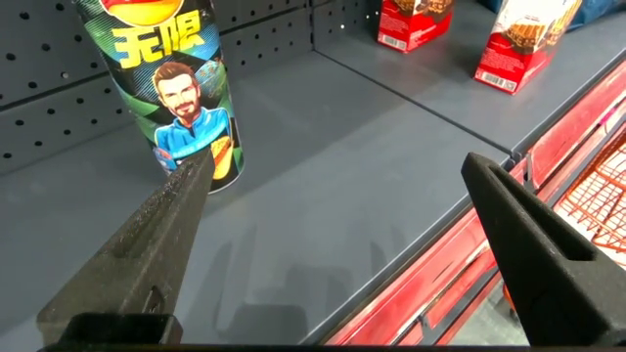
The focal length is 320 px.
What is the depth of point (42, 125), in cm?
33.4
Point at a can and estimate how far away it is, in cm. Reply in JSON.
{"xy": [155, 35], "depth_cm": 19.3}
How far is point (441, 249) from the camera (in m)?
0.25
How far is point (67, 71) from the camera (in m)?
0.33
